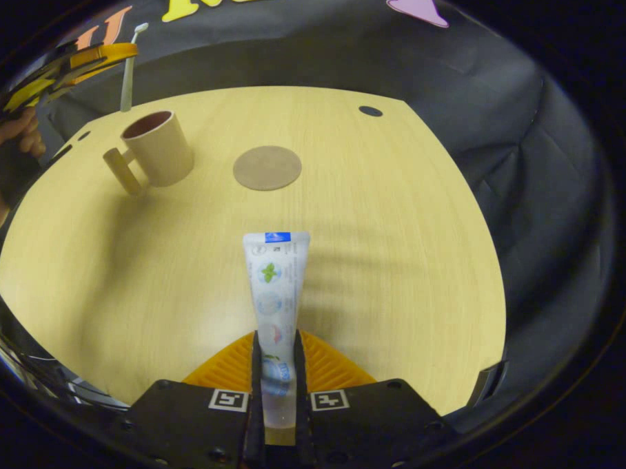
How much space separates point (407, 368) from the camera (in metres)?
0.174

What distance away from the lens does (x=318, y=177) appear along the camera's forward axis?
28.9 centimetres

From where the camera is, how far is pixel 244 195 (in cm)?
26.3

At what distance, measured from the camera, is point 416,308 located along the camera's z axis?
208 mm

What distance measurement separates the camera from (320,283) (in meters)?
0.216

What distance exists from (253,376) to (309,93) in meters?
0.592

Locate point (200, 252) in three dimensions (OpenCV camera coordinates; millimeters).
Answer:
(-122, 22, 219)

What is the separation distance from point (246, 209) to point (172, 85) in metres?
0.557

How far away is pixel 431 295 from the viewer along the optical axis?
21.6 centimetres

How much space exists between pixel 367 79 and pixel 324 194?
0.452 meters

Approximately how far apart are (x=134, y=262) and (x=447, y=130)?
78.6 cm

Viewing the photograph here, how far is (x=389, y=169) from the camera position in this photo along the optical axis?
0.310 m

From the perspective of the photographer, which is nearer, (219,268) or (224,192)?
(219,268)

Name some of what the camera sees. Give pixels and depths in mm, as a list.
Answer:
- single toothpaste (274, 285): 118 mm

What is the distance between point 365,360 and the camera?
17.8cm

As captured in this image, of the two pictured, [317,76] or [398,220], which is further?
[317,76]

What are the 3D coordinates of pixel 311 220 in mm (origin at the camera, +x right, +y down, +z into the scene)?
(-1, -19, 253)

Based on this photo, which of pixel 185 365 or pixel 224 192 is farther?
pixel 224 192
